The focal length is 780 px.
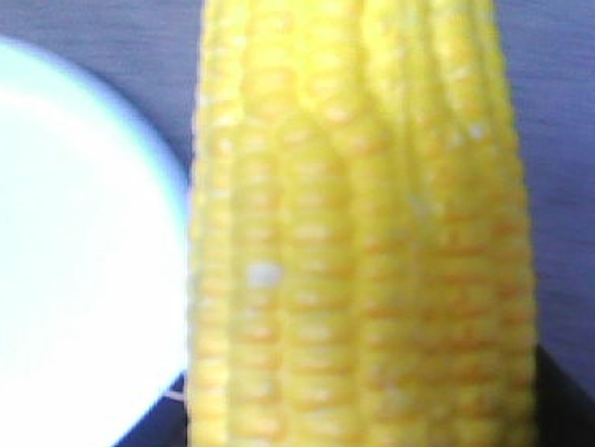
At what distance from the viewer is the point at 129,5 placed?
276 millimetres

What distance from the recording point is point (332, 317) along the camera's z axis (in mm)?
82

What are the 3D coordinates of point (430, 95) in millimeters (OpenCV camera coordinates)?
(16, -15, 91)

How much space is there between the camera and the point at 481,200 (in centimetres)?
9.2

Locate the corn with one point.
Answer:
[360, 243]

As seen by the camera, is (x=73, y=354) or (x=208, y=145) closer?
(x=208, y=145)

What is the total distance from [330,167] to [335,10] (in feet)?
0.067

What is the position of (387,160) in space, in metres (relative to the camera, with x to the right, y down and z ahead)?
(0.010, -0.007, 0.086)

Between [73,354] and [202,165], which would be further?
[73,354]

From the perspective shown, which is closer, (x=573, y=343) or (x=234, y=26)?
(x=234, y=26)

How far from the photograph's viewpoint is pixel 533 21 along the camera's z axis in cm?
26.9

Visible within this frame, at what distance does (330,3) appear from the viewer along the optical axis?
0.304 feet

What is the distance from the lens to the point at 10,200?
0.856 feet

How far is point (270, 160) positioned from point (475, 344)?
0.031 metres

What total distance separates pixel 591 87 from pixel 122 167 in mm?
159

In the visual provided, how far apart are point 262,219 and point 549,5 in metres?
0.220

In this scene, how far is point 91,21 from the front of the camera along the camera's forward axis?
0.276 meters

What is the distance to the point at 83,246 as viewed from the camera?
0.841ft
